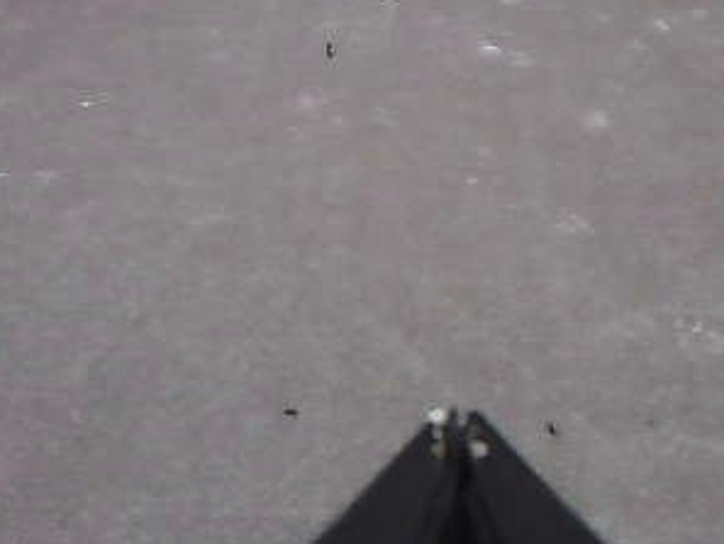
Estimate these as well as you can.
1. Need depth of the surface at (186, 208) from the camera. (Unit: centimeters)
39.5 centimeters
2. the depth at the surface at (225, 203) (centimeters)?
39.9 centimeters
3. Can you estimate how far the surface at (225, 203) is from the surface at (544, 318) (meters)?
0.124 meters
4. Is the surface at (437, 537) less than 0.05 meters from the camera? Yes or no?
no
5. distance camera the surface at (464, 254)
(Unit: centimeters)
37.9 centimeters
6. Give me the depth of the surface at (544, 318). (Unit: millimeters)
352 millimeters
